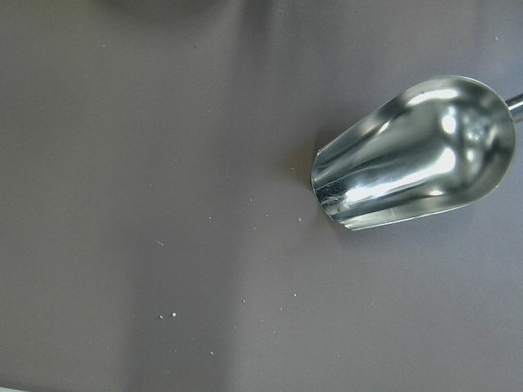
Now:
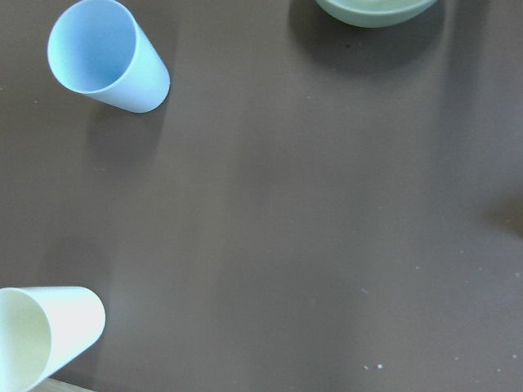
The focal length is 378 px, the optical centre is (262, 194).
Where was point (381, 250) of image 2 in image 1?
[176, 201]
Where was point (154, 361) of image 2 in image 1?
out of view
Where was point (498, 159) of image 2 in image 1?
[285, 110]
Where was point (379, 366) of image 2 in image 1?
[174, 314]
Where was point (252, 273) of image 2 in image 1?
[48, 231]
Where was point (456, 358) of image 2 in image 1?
[244, 300]
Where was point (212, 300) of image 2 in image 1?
[6, 261]
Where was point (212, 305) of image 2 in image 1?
[7, 265]
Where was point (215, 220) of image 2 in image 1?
[7, 176]
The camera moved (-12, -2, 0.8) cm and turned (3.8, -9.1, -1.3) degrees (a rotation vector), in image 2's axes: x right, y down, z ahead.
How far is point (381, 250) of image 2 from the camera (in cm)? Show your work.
Match in image 1: (176, 201)
Lens distortion: small
Corrected for the turn = (176, 201) rotated by (-3.8, 9.1, 1.3) degrees = (237, 225)
Shift in x = 237 - 381 = -144 px
Pixels from centre = 237 - 262 = -25 px
Depth = (focal length × move right - pixels from centre × move ahead) / shift = (378 × (-12) - (-25) × 0.8) / (-144) = (-4536 - (-20)) / (-144) = -4516 / (-144) = 31.4 cm
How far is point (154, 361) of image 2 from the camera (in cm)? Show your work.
Match in image 1: out of view, so can't triangulate
Depth by eye ≈ 33.7 cm
